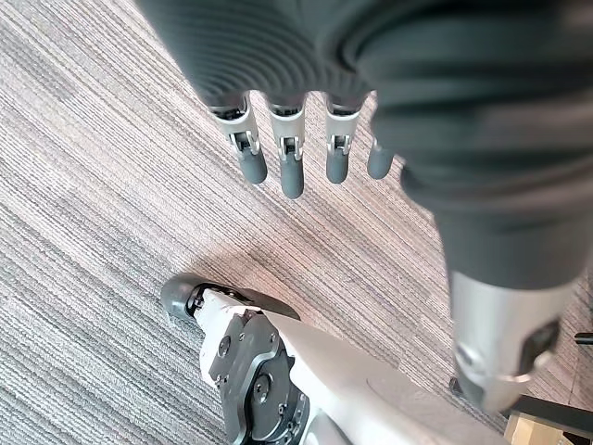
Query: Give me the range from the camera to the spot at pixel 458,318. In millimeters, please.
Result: 69 mm
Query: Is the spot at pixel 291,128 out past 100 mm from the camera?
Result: Yes
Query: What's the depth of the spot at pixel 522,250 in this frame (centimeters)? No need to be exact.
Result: 5 cm
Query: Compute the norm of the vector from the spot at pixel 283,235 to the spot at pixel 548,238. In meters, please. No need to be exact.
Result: 0.40 m
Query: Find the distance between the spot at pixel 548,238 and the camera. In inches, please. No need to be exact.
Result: 2 in
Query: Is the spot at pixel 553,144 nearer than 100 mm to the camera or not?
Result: Yes
